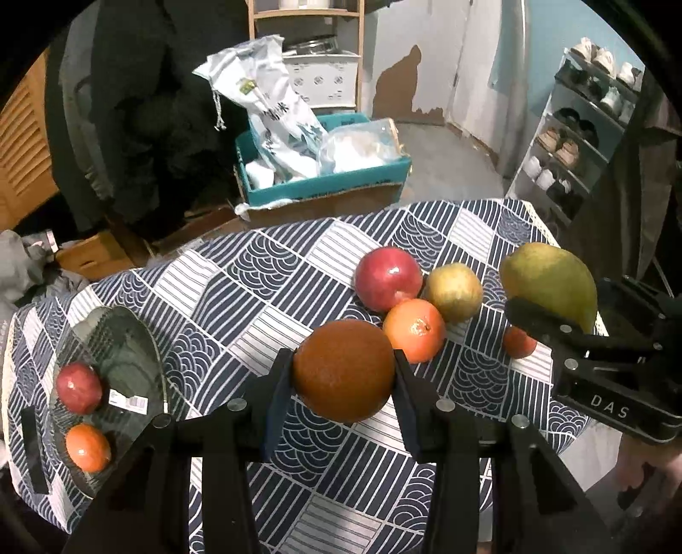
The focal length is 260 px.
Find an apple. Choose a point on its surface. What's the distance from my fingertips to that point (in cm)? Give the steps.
Where the fingertips would meet: at (338, 355), depth ~ 13.1 cm
Apple: at (388, 279), depth ~ 25.5 cm
Forward = object depth - fingertip depth = 25.5 - 13.1 = 12.4 cm
Right of the fingertips ~ 4.8 cm
Down from the fingertips ~ -4.2 cm
Straight-line distance = sqrt(forward**2 + right**2 + down**2) = sqrt(12.4**2 + 4.8**2 + (-4.2)**2) = 13.9 cm
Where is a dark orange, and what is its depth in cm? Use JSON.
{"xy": [343, 370], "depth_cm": 9.5}
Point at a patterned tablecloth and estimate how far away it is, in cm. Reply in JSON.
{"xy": [239, 293], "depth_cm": 28.4}
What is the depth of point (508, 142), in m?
1.045
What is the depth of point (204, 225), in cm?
66.2
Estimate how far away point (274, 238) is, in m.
0.323
